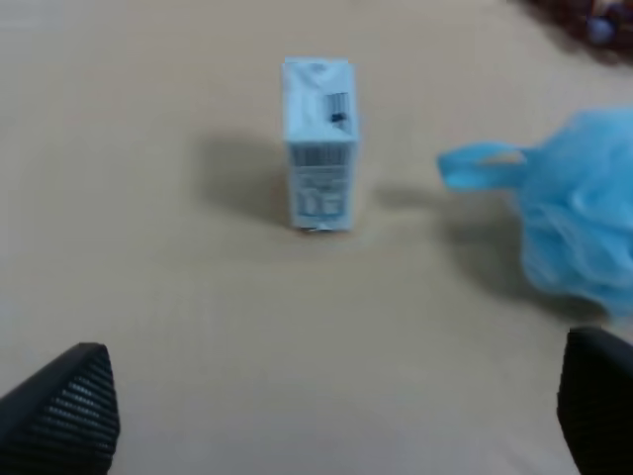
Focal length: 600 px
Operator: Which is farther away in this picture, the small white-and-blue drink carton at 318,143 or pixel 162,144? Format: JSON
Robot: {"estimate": "pixel 162,144"}
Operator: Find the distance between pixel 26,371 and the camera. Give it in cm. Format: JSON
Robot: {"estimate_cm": 36.7}
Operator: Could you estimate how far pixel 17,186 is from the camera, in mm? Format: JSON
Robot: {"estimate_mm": 439}
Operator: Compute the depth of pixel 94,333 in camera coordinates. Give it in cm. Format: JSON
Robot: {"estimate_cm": 38.1}
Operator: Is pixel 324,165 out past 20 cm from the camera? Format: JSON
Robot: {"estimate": true}
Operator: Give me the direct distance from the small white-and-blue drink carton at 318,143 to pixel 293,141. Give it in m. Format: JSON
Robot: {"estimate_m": 0.014}
